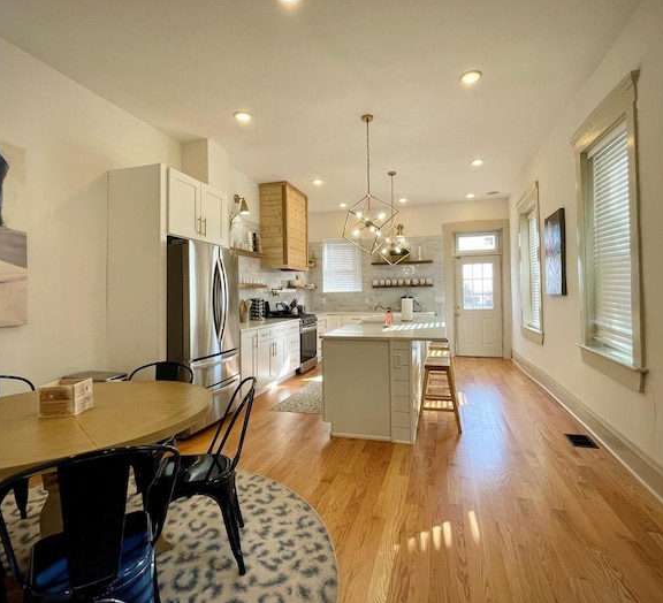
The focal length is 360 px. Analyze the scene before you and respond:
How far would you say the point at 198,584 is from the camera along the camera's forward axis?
1.56 metres

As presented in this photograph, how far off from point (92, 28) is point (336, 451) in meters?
3.38

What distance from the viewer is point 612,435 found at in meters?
2.71

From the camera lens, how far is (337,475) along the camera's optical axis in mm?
2472

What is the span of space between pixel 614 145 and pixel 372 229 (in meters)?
1.97

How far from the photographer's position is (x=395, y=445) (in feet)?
9.62

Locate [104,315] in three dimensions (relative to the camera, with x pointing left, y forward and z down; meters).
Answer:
(2.01, 3.16, 0.12)

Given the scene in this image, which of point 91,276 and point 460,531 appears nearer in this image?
point 460,531

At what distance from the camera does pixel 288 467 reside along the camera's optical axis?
103 inches

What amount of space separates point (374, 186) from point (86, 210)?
4175 millimetres

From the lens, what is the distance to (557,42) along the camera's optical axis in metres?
2.50

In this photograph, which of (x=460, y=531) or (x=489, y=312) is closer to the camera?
(x=460, y=531)

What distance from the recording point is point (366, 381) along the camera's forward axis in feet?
10.0

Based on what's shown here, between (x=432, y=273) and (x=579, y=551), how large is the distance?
5.68 metres

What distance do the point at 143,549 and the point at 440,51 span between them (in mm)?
3233

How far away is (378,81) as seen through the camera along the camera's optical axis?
2.91 metres

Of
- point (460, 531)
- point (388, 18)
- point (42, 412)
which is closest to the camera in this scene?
point (42, 412)

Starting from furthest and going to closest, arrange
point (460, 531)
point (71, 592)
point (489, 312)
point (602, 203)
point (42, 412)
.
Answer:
point (489, 312)
point (602, 203)
point (460, 531)
point (42, 412)
point (71, 592)

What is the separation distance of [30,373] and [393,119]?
373 centimetres

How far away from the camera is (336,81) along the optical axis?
114 inches

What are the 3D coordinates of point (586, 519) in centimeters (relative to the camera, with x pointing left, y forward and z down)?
(-135, 196, 115)

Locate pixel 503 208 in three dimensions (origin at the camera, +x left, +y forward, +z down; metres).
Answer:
(-3.18, 6.73, -1.72)

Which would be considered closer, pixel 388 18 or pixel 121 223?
pixel 388 18
